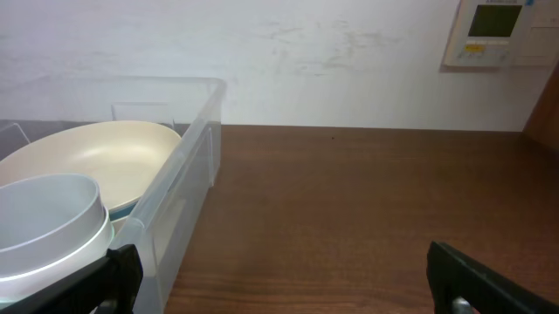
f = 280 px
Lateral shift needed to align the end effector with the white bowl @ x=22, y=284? 5.8 in left to line up with the white bowl @ x=22, y=284.
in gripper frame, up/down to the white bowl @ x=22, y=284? Shift 2.5 in down to line up.
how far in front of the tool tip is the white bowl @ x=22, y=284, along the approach 1.7 in.
